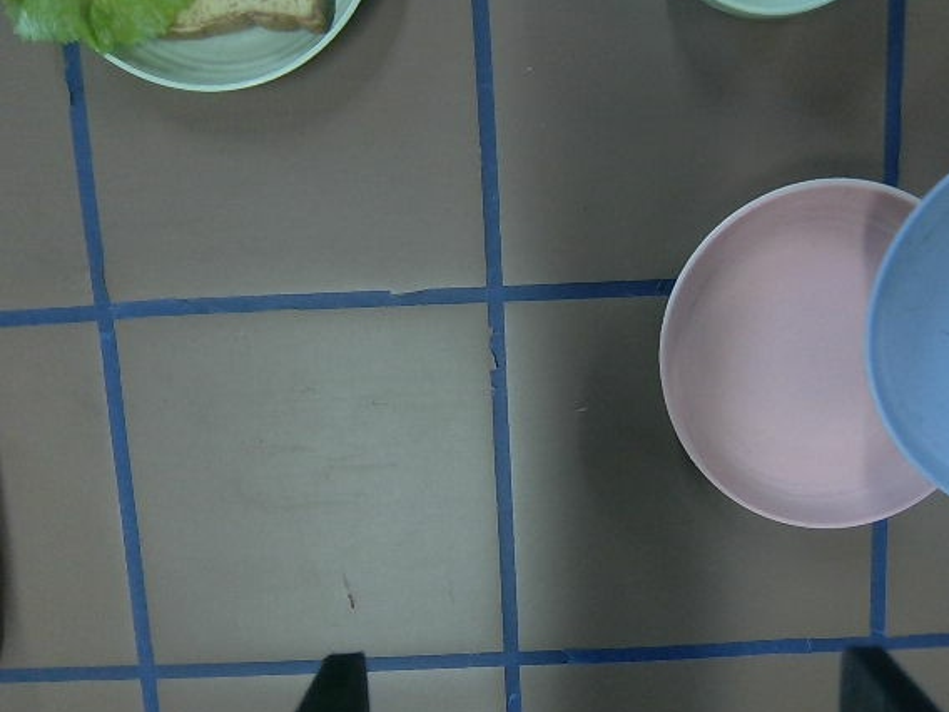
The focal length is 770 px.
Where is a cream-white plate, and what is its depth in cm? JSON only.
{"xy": [246, 59], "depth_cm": 44.0}
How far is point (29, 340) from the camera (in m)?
0.472
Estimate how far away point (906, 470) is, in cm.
46.7
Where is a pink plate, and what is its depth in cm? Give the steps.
Location: (774, 415)
Endpoints: (783, 188), (801, 525)
Size in pixels = √((801 − 783)² + (525 − 188)²) = 337 px
Real size ≈ 19.7 cm
Depth = focal length × real size ÷ size in pixels = 770 × 19.7 ÷ 337 = 45.0 cm
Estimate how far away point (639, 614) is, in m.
0.502
